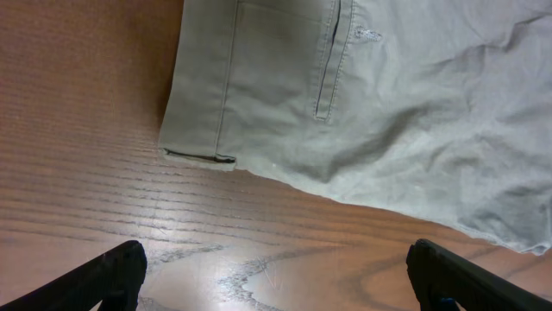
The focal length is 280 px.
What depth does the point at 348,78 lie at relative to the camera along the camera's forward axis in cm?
22.5

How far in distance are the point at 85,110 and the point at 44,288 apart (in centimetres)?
15.8

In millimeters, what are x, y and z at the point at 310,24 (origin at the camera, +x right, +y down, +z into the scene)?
(25, -102, 218)

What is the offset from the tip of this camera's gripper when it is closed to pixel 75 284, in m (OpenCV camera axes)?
(-0.046, -0.004, -0.031)

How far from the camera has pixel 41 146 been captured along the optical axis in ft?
0.599

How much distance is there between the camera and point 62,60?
0.586 feet

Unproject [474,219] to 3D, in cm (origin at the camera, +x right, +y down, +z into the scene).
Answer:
(20.4, 6.6, 28.8)

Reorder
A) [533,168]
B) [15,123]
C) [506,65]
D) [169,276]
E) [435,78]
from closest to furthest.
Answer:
[15,123], [169,276], [435,78], [506,65], [533,168]

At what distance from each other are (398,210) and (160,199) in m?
0.205

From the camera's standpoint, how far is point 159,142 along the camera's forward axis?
0.623ft

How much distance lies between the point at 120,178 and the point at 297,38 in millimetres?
167

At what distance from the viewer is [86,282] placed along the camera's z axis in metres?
0.067

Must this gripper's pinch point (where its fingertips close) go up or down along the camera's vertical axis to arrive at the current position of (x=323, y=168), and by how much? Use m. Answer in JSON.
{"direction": "up", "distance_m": 0.024}

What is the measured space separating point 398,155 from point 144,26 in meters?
0.222

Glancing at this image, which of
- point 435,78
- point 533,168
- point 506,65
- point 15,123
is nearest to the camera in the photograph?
point 15,123

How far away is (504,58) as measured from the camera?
27.0cm

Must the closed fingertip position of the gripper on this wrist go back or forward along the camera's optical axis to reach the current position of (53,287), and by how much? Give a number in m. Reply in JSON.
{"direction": "back", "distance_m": 0.033}

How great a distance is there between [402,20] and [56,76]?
257 mm

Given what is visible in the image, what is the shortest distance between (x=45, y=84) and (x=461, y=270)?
236 mm

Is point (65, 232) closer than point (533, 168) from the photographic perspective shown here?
Yes

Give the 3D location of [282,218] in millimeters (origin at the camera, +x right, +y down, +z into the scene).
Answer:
(4, 52, 236)

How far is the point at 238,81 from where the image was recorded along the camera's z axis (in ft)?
0.684

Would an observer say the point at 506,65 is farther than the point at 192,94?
Yes

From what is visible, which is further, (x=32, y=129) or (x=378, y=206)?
(x=378, y=206)

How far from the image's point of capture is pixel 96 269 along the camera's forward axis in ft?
0.234

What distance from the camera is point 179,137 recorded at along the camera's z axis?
0.630ft

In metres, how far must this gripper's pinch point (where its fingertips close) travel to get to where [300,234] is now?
0.152
